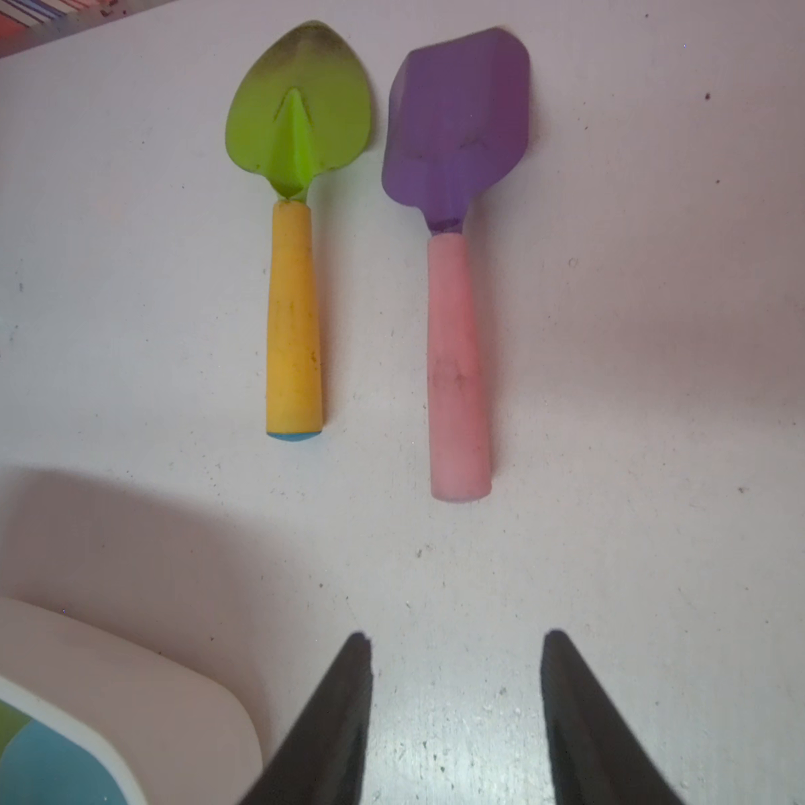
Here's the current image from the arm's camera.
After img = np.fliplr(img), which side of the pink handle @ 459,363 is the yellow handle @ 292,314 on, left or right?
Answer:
right
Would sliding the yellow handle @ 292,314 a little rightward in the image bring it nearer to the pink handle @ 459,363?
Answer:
yes
